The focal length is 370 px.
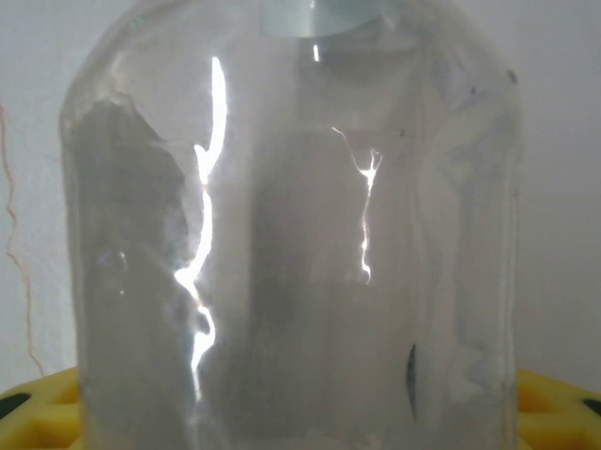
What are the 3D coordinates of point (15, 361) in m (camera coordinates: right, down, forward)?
(-0.084, 0.041, 0.109)

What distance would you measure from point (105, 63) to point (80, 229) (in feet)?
0.17

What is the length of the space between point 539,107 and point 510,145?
0.053ft

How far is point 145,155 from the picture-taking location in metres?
0.11

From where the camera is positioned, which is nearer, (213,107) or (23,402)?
(23,402)

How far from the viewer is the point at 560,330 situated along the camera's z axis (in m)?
0.12

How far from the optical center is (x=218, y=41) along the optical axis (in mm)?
116

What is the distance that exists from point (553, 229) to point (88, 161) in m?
0.15

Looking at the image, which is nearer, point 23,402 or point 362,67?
point 23,402

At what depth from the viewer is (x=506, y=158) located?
0.399ft

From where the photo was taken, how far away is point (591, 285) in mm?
124

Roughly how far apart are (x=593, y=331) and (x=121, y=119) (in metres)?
0.17

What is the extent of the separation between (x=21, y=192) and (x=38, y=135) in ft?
0.06

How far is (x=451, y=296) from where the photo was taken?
0.12 m

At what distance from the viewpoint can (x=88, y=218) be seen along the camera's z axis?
0.365 feet

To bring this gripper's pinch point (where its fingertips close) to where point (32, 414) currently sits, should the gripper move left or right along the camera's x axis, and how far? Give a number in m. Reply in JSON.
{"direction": "left", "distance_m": 0.044}

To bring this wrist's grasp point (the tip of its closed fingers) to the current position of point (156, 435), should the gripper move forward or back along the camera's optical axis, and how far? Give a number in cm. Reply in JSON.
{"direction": "back", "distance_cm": 3.4}

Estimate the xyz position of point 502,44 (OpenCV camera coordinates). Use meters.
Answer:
(0.068, -0.060, 0.121)

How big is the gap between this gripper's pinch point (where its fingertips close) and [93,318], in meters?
0.06

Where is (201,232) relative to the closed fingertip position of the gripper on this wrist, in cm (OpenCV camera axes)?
(-3.1, -3.2, 1.8)

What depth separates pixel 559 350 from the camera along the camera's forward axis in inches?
4.85

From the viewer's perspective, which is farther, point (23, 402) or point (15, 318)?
point (15, 318)

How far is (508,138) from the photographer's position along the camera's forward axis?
121 millimetres

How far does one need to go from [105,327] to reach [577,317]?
152 mm

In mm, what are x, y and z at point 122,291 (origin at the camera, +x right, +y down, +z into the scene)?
(-52, 19, 108)
